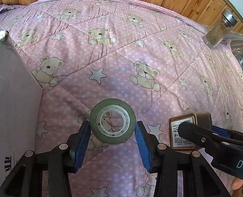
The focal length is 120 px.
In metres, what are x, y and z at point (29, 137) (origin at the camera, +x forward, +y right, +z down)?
(0.113, -0.114, 0.051)

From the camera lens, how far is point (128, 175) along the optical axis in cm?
14.7

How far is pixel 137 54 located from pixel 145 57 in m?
0.016

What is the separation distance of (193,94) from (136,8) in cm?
31.4

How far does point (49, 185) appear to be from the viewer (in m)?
0.041

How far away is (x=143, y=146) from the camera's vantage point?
0.291ft

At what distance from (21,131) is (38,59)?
0.143 meters

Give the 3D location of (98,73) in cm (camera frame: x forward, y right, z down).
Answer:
(19.2, -3.8, -4.2)

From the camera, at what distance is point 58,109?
15.7cm

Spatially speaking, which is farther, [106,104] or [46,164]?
[106,104]

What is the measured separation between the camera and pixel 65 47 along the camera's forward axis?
0.643ft

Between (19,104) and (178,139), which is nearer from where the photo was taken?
(19,104)

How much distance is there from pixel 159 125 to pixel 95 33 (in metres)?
0.219

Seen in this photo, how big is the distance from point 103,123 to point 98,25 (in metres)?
0.217

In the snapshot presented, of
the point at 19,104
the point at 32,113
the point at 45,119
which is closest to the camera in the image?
the point at 19,104

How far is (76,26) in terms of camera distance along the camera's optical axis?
224mm

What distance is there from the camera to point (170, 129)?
0.465ft

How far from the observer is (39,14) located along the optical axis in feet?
0.704

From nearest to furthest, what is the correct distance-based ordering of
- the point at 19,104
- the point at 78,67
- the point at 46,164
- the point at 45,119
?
the point at 46,164 < the point at 19,104 < the point at 45,119 < the point at 78,67

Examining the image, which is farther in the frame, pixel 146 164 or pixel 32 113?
pixel 32 113

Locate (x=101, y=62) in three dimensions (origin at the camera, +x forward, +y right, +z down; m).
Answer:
(0.201, -0.035, -0.063)

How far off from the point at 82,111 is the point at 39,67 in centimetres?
11.5

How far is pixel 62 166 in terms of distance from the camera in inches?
2.21
